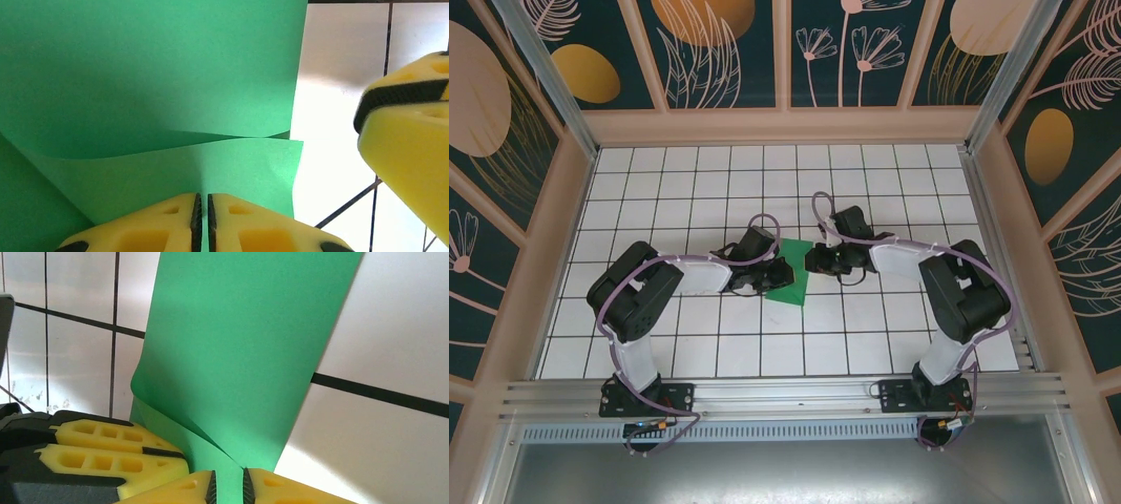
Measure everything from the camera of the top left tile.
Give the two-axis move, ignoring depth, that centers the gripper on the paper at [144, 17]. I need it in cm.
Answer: left by 1.4 / up by 5.4
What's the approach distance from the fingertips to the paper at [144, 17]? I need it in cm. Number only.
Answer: 0.7
